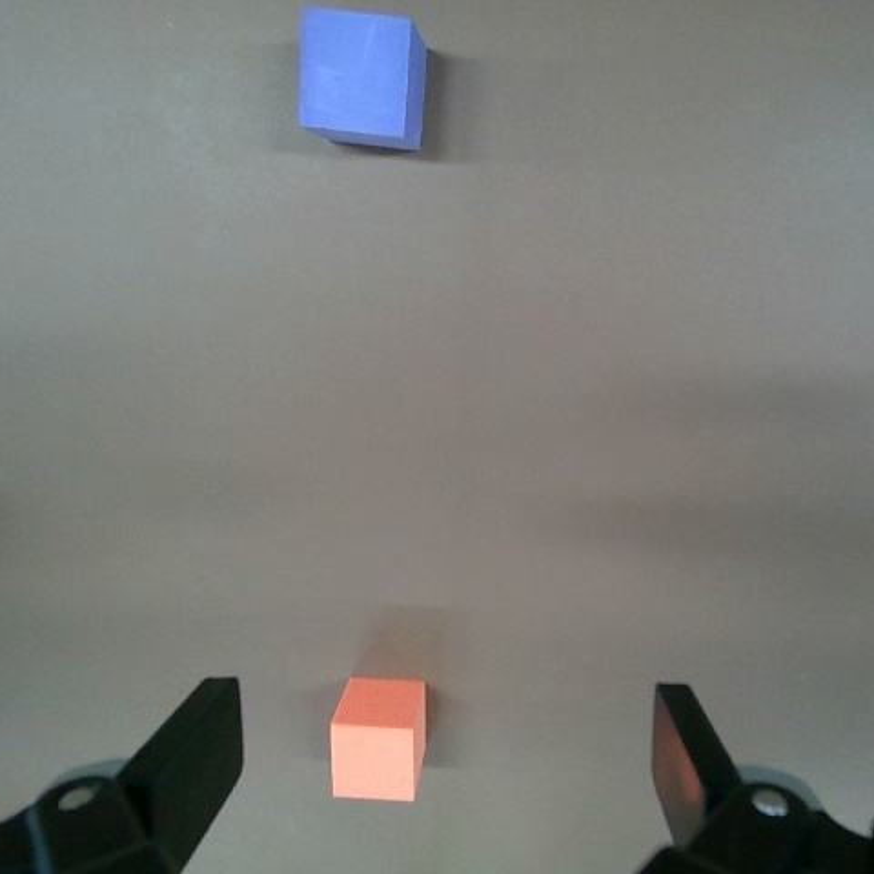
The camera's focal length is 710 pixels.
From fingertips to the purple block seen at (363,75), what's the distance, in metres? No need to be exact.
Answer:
around 0.34 m
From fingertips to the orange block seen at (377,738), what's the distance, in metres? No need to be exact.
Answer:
around 0.38 m
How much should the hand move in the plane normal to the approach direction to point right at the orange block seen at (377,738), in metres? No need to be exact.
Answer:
left 0.07 m, down 0.19 m
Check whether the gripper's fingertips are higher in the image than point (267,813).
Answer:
yes
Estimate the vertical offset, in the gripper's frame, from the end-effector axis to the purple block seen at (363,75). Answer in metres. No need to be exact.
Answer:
up 0.23 m
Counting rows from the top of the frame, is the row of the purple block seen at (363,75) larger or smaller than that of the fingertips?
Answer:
smaller
